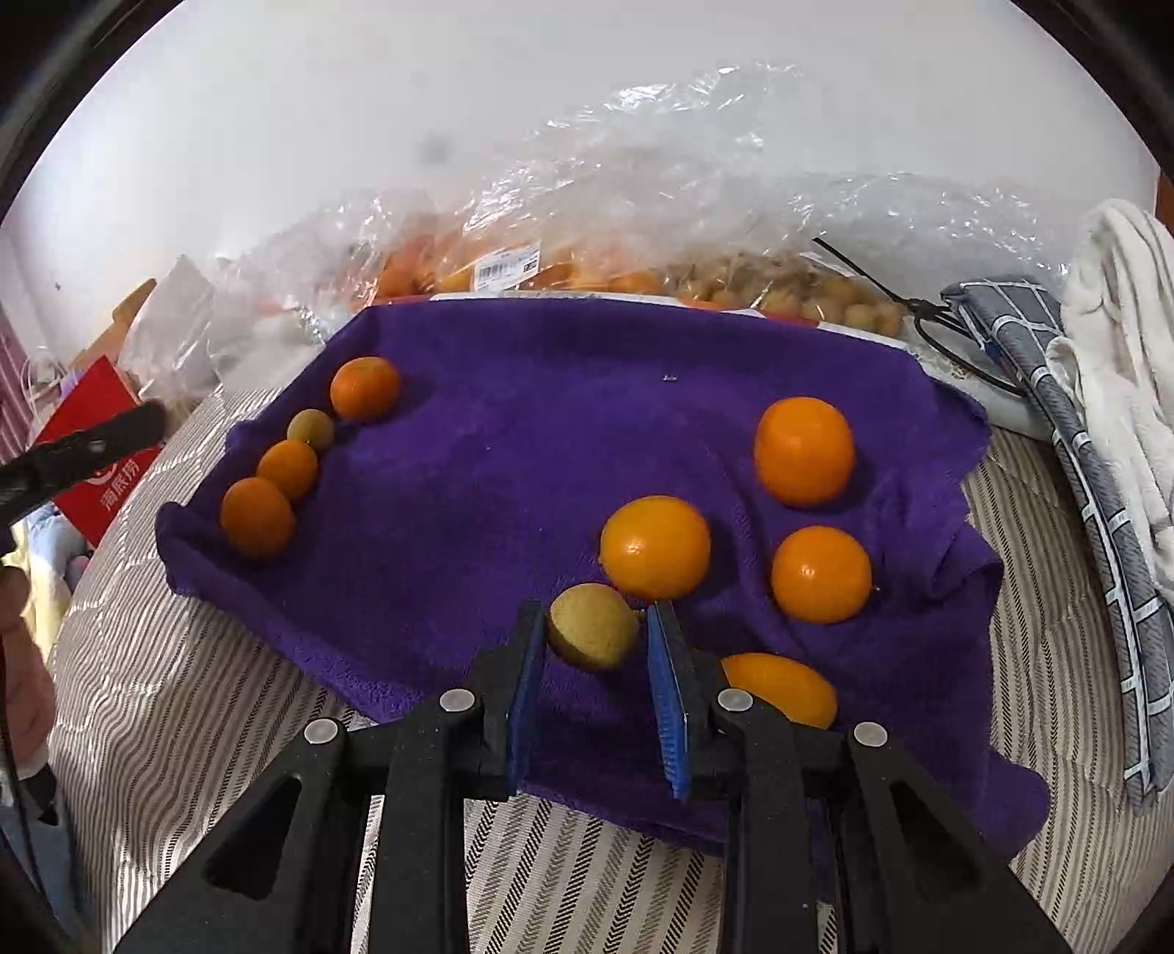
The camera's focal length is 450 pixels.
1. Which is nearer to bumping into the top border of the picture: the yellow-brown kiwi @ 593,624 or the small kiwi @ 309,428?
the small kiwi
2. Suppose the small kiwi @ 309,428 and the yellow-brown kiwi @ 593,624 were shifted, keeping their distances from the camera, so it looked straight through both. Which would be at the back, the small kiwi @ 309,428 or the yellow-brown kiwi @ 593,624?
the small kiwi
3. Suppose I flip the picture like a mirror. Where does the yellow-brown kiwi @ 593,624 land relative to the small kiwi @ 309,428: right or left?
left
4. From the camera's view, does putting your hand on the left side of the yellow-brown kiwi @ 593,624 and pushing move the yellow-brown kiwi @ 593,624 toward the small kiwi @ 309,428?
no
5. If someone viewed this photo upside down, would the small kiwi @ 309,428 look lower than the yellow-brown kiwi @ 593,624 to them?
yes
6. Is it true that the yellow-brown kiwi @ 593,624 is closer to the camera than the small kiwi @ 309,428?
yes
